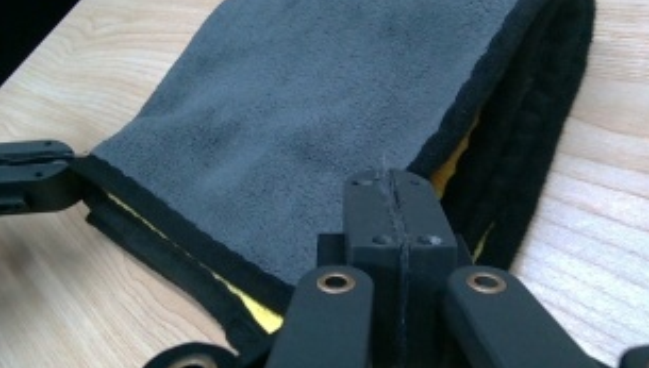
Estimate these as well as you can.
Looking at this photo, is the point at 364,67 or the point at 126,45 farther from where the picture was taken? point at 126,45
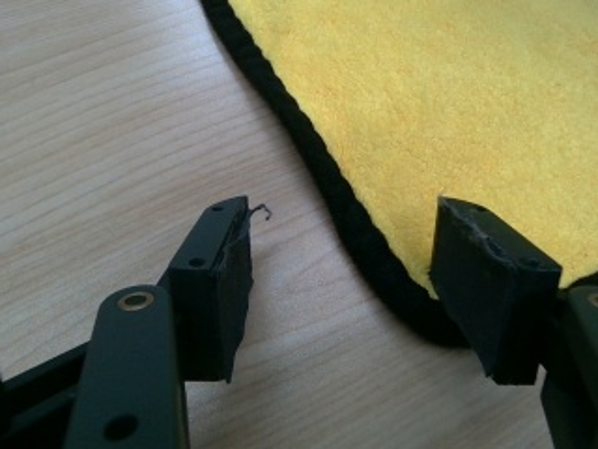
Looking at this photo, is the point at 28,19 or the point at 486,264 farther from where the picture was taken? point at 28,19
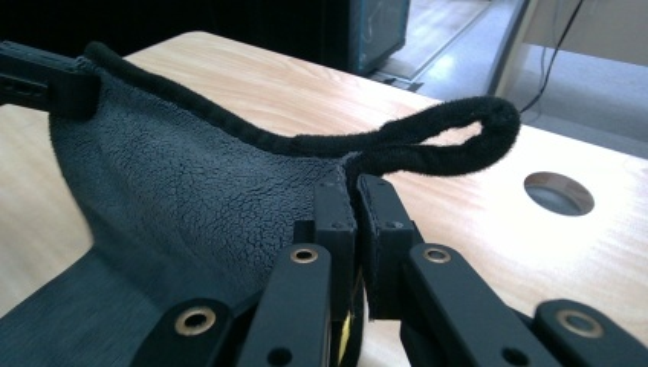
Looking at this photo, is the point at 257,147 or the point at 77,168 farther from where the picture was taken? point at 77,168
